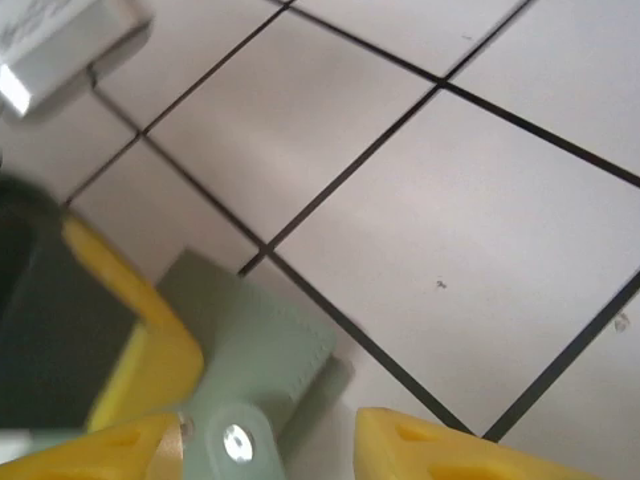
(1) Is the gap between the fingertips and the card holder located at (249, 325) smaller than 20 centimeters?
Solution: Yep
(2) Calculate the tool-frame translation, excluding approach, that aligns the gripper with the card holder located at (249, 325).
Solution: 0.5 centimeters to the left and 3.2 centimeters down
